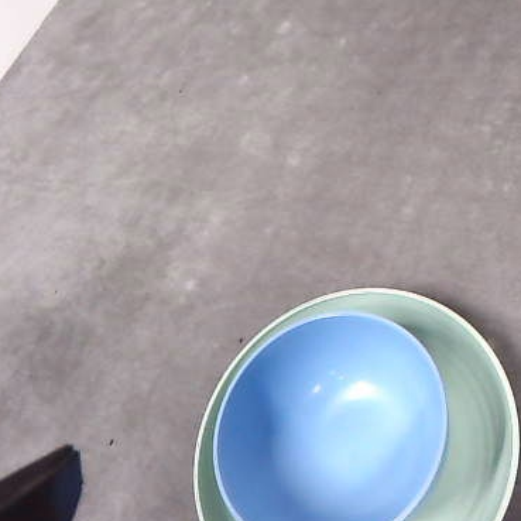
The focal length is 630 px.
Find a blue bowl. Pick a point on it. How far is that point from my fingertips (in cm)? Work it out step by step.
Where the fingertips would meet: pixel (320, 464), depth ≈ 12.3 cm
Blue bowl: pixel (333, 418), depth ≈ 40.3 cm
Ahead = object depth − fingertip depth = 40.3 − 12.3 = 28.0 cm
Right of the fingertips ≈ 1.1 cm
Down from the fingertips ≈ 3.8 cm
Total distance = √(ahead² + right² + down²) = √(28.0² + 1.1² + 3.8²) = 28.3 cm
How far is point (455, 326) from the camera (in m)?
0.378
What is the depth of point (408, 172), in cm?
47.7
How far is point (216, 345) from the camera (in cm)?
47.2
